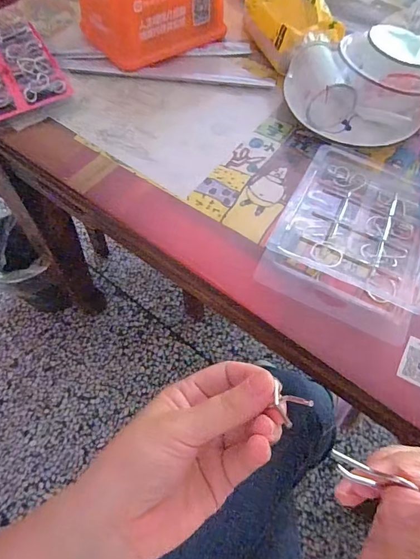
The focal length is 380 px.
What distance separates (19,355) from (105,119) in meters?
0.827

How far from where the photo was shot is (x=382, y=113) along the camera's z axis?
397 millimetres

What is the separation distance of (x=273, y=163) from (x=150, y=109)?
0.157m

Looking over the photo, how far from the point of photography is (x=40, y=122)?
419 mm

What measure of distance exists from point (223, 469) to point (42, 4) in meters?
0.629

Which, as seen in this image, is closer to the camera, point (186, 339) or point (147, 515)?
point (147, 515)

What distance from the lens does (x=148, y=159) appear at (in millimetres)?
401

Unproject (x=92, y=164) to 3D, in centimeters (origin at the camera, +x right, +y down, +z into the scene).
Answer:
(-12.0, -11.7, 39.2)

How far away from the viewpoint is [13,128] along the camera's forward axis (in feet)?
1.352

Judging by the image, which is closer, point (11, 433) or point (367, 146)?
point (367, 146)

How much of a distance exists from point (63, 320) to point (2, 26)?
764mm

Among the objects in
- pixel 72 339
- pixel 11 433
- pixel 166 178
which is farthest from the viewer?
pixel 72 339

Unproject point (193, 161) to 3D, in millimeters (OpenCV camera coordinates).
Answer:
(-17, -124, 401)

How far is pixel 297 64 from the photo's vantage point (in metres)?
0.425

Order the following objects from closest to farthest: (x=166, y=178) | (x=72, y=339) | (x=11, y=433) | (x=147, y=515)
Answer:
(x=147, y=515), (x=166, y=178), (x=11, y=433), (x=72, y=339)

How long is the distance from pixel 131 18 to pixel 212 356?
0.812 m

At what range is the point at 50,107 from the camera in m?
0.426

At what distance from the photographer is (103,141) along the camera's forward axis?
411 millimetres

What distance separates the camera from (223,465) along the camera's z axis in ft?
0.762

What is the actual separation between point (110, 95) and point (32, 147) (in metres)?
0.111

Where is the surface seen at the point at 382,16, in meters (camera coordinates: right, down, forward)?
(0.250, -0.381, 0.543)

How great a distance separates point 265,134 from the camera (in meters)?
0.423

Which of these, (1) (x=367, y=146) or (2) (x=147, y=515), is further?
(1) (x=367, y=146)
